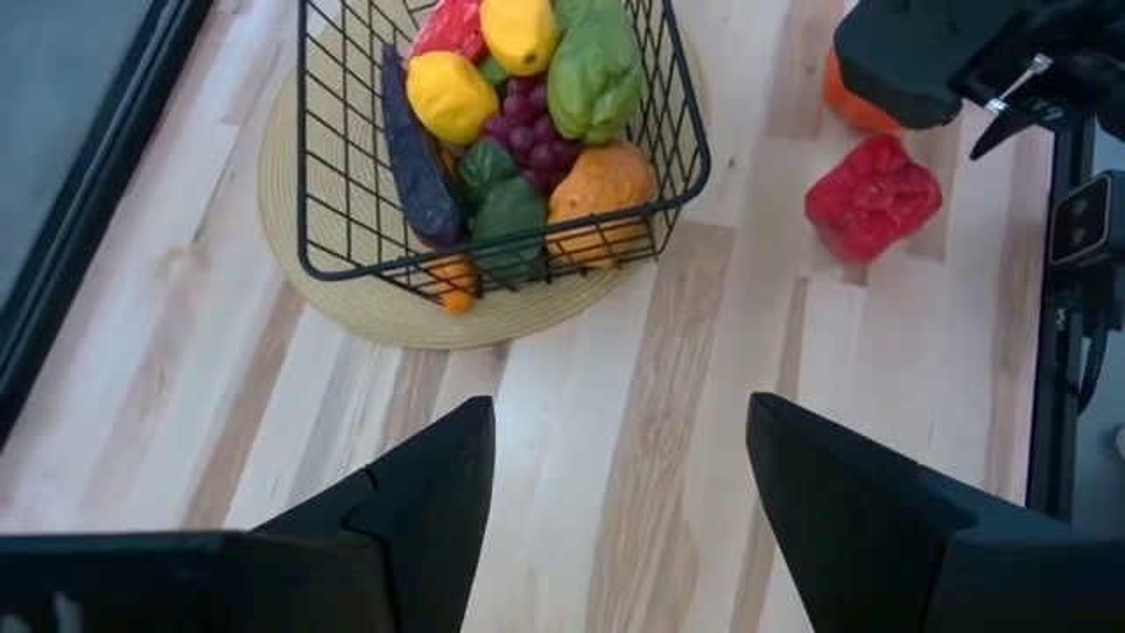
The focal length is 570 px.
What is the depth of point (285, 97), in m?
0.50
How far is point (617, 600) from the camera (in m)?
0.35
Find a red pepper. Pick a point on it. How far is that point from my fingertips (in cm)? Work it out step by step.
Where the fingertips would meet: pixel (620, 421), depth ≈ 11.0 cm
Red pepper: pixel (872, 201), depth ≈ 31.7 cm
Forward = object depth − fingertip depth = 31.7 − 11.0 = 20.7 cm
Right of the fingertips ≈ 16.1 cm
Down from the fingertips ≈ -8.7 cm
Distance = √(forward² + right² + down²) = √(20.7² + 16.1² + (-8.7)²) = 27.6 cm
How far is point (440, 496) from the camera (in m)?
0.07
